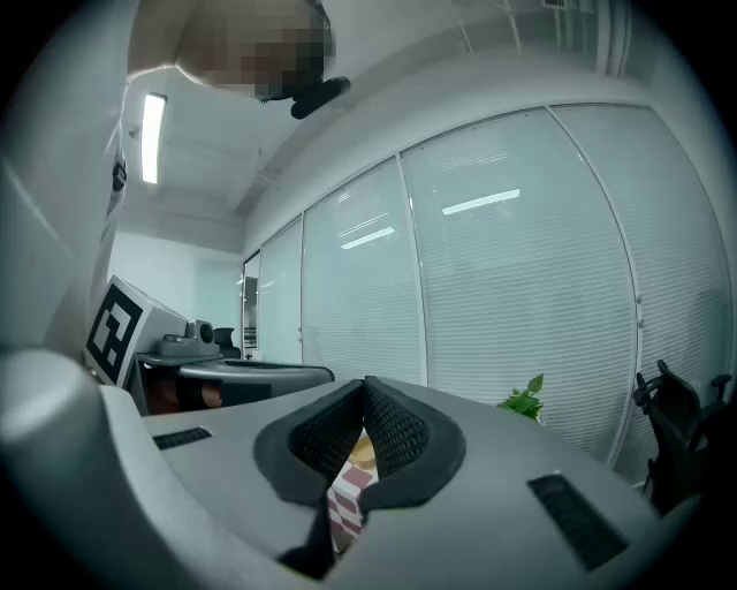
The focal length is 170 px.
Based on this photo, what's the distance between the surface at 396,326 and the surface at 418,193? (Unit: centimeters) ~82.1 cm.
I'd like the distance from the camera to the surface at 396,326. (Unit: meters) ~0.964 m.
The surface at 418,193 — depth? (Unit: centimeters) ~96.6 cm.
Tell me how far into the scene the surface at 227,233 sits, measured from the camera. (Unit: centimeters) ~274.1 cm.
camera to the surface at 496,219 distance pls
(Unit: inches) ~27.5 in.
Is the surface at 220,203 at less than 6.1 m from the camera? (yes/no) Yes.
